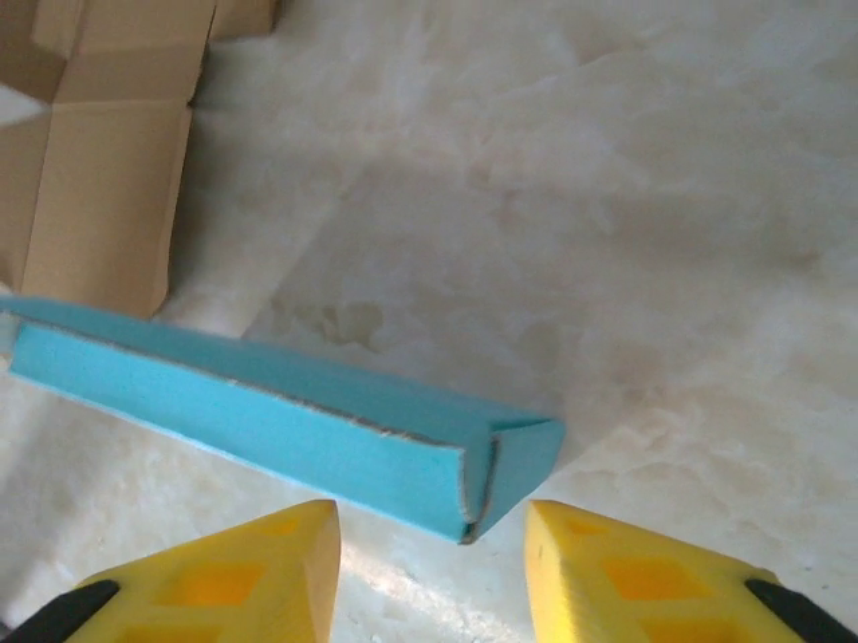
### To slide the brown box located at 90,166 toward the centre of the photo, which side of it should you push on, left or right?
left

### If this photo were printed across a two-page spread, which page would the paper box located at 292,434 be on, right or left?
left

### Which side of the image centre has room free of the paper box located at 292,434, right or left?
right

